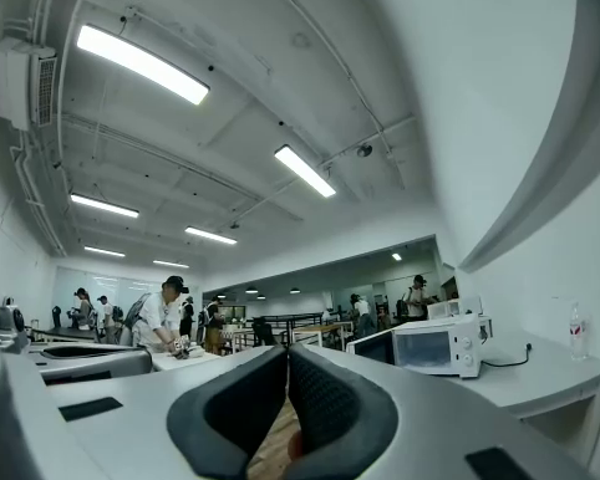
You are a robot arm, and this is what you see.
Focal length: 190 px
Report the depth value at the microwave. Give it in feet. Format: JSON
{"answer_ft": 2.6}

